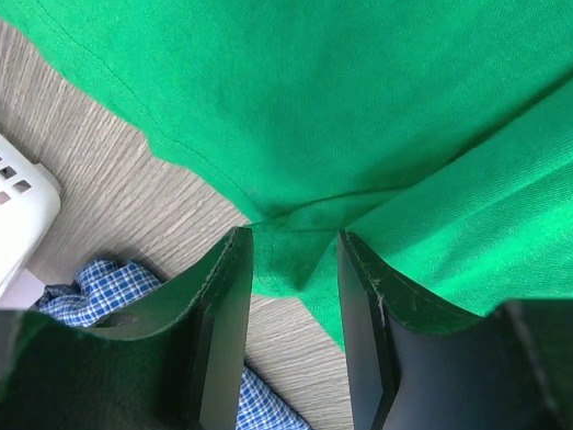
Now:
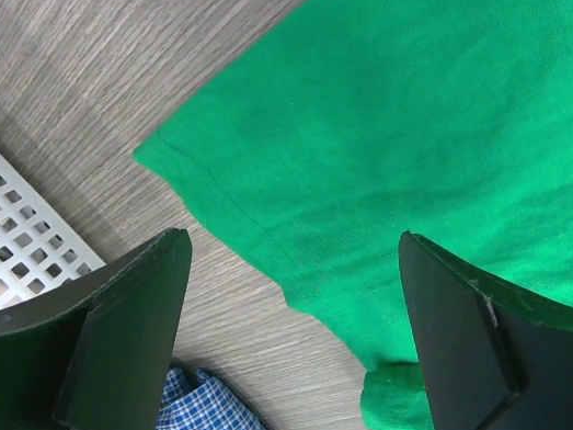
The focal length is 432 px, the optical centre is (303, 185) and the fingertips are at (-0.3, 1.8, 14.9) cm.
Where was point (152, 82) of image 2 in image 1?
out of view
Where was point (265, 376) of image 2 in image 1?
[184, 260]
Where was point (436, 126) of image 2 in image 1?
out of view
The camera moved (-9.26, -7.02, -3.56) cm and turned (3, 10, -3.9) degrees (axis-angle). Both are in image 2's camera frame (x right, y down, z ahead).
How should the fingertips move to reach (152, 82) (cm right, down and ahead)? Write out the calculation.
Match in image 1: out of view, so can't triangulate
Depth by eye ≈ 18.8 cm
Right of the camera = (x − centre x) × depth ÷ focal length = (152 − 303) × 18.8 ÷ 432 = -6.6 cm
Down from the camera = (y − centre y) × depth ÷ focal length = (82 − 185) × 18.8 ÷ 432 = -4.5 cm
Offset = (right, down, depth) − fingertips = (-6.6, -4.5, 18.8) − (-0.3, 1.8, 14.9) = (-6.3, -6.3, 3.9) cm
Would the fingertips close on that exact spot? no
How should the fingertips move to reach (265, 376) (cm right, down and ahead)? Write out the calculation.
Match in image 1: (184, 260)
Lens distortion: small
With the camera's turn undone = (184, 260) rotated by (-3, -10, 3.9) degrees = (90, 278)
Disparity in x = 90 − 265 = -175 px
Pixels from centre = 90 − 303 = -213 px
Depth = (focal length × move right − pixels from centre × move ahead) ÷ disparity = (432 × (-9.26) − (-213) × (-3.56)) ÷ (-175) = (-4000.32 − 758.28) ÷ (-175) = -4758.6 ÷ (-175) = 27.2 cm
Right of the camera = (x − centre x) × depth ÷ focal length = (265 − 303) × 27.2 ÷ 432 = -2.4 cm
Down from the camera = (y − centre y) × depth ÷ focal length = (376 − 185) × 27.2 ÷ 432 = 12.0 cm
Offset = (right, down, depth) − fingertips = (-2.4, 12.0, 27.2) − (-0.3, 1.8, 14.9) = (-2.1, 10.2, 12.3) cm
Would the fingertips close on that exact spot? no
